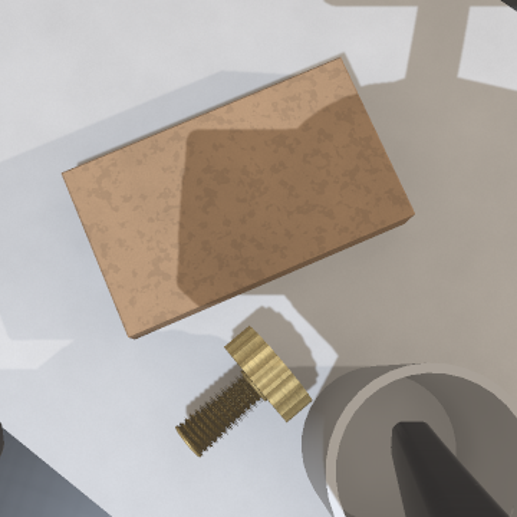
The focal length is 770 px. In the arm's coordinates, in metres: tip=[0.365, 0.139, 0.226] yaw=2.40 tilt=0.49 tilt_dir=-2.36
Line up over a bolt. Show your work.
Bolt: pixel (254, 385)
Going straight down, the gripper lands at: (220, 400)
Offset right in the picture ≈ 0.014 m
Offset up in the picture ≈ 0.006 m
Picture right, in the arm's axes = (cos(yaw), sin(yaw)) = (cos(2.40), sin(2.40)) = (-0.737, 0.675)
Picture up, in the arm's axes = (-sin(yaw), cos(yaw)) = (-0.675, -0.737)
Move = offset right × picture right + offset up × picture up = 0.014 × (-0.737, 0.675) + 0.006 × (-0.675, -0.737) = (-0.014, 0.005) m
Target = tip + move = (0.365, 0.139) + (-0.014, 0.005) = (0.351, 0.144) m
Distance to move = √((-0.014)² + 0.005²) = 0.015 m
Lined up before the move (within 0.02 m)? 0.015 < 0.02, so yes
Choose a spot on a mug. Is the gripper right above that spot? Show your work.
Mug: pixel (453, 415)
Going straight down, the gripper lands at: (220, 400)
Offset right in the picture ≈ 0.092 m
Offset up in the picture ≈ -0.006 m
Picture right, in the arm's axes = (cos(yaw), sin(yaw)) = (cos(2.40), sin(2.40)) = (-0.737, 0.675)
Picture up, in the arm's axes = (-sin(yaw), cos(yaw)) = (-0.675, -0.737)
Move = offset right × picture right + offset up × picture up = 0.092 × (-0.737, 0.675) + (-0.006) × (-0.675, -0.737) = (-0.064, 0.067) m
Target = tip + move = (0.365, 0.139) + (-0.064, 0.067) = (0.301, 0.206) m
Distance to move = √((-0.064)² + 0.067²) = 0.093 m
Lined up (within 0.02 m)? 0.093 ≥ 0.02, so no
